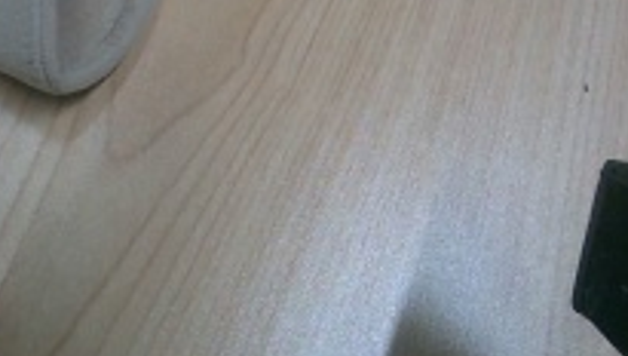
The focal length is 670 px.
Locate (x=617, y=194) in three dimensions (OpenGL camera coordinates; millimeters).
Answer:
(36, -2, -88)

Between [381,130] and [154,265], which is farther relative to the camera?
[381,130]

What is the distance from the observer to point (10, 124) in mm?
113

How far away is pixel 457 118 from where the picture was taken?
139 millimetres

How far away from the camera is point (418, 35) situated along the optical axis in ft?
0.480

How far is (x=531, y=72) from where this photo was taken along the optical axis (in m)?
0.150

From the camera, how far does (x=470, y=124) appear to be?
139 millimetres

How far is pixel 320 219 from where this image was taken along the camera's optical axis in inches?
4.77

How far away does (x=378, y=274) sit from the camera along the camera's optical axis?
119 millimetres

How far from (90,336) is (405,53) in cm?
8.5

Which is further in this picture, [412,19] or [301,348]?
[412,19]

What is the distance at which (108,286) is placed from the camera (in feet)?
0.346

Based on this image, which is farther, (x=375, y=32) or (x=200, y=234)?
(x=375, y=32)

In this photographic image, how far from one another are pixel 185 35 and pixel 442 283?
6.8 cm

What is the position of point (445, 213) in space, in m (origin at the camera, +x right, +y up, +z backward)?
(0.024, -0.006, -0.128)

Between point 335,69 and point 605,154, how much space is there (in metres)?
0.057

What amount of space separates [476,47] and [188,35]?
6.2 cm

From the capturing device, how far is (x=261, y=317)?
0.110 meters

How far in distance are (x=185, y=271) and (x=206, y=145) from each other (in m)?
0.025

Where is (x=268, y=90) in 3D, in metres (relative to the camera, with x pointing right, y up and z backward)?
(-0.009, 0.017, -0.131)
